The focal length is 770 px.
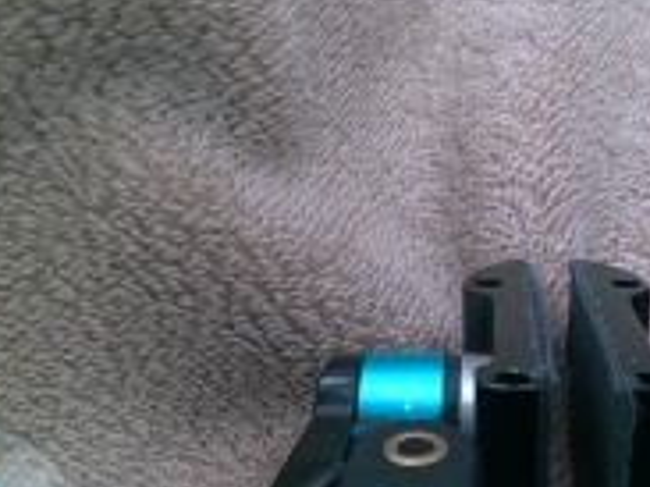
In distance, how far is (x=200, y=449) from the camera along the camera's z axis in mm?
102

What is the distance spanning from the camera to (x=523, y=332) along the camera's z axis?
85mm

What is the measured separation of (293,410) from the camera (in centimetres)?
10.4

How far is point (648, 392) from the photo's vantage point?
0.071 m

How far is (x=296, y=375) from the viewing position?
10.4 centimetres

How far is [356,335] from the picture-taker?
106mm

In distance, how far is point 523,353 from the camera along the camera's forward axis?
3.19 inches

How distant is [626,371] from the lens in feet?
0.243
